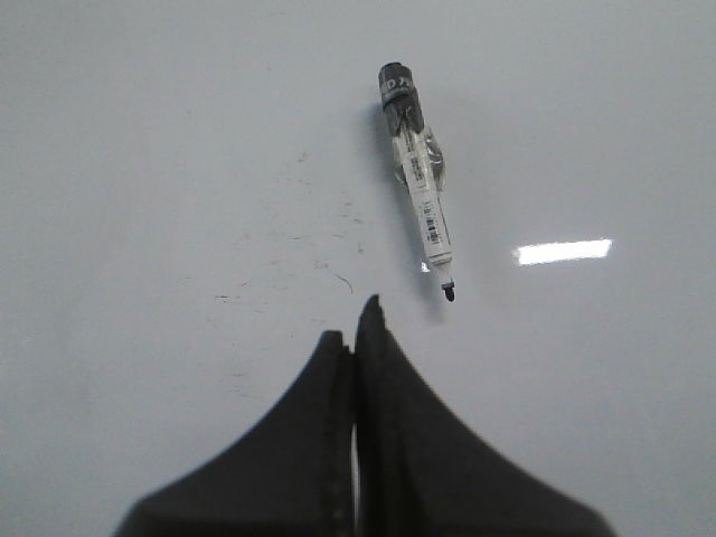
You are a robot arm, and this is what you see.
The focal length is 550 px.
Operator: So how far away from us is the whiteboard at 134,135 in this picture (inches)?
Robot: ~13.7 inches.
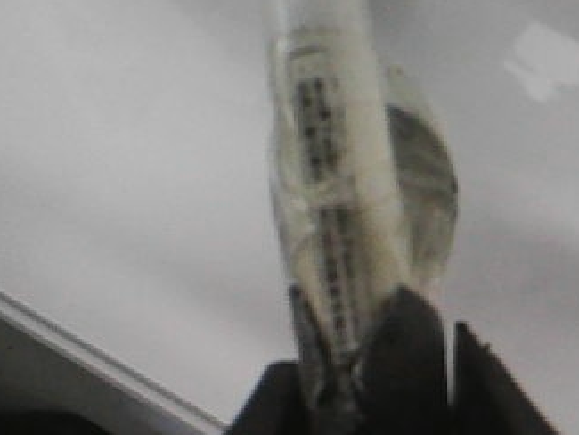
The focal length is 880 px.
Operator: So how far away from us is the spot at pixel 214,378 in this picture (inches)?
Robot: ~12.5 inches.
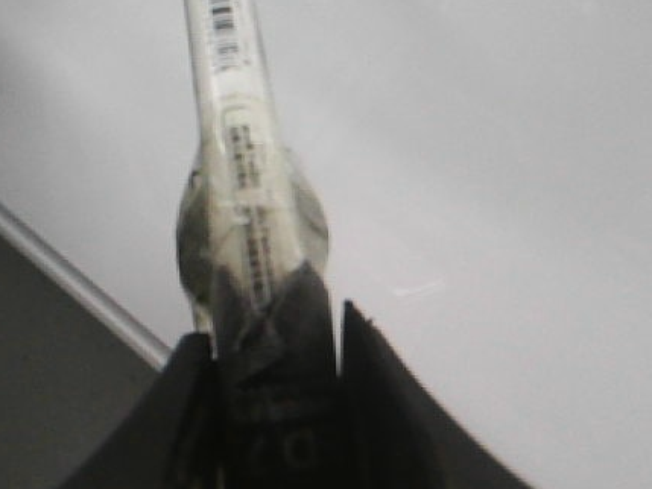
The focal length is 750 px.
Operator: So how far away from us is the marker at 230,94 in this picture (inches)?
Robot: ~4.6 inches.
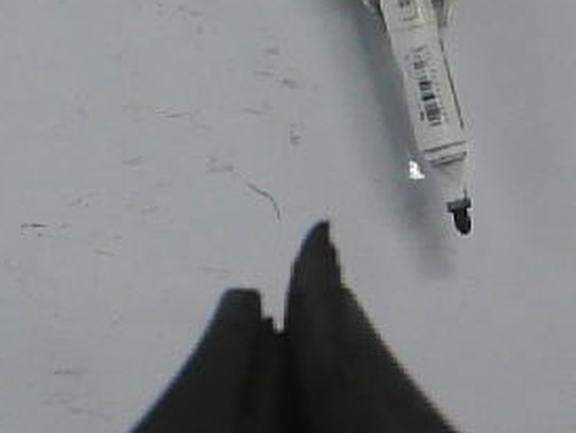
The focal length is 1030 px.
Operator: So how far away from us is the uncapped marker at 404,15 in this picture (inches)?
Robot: ~11.9 inches.
